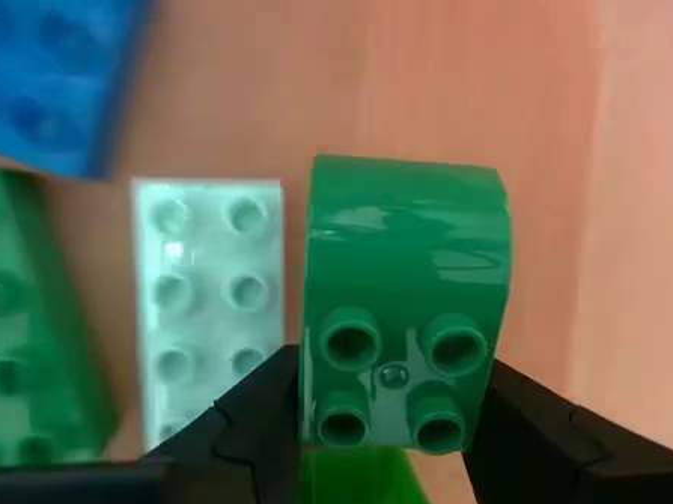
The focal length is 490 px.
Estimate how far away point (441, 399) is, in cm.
7.7
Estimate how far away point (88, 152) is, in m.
0.10
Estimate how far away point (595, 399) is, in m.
0.14
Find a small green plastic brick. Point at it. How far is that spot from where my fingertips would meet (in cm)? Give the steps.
Where the fingertips would meet: pixel (377, 361), depth ~ 11.0 cm
Small green plastic brick: pixel (410, 242), depth ~ 7.1 cm
Forward = object depth - fingertip depth = 7.1 - 11.0 = -3.9 cm
Right of the fingertips ~ 0.1 cm
Down from the fingertips ~ -2.4 cm
Distance = sqrt(forward**2 + right**2 + down**2) = sqrt((-3.9)**2 + 0.1**2 + (-2.4)**2) = 4.6 cm
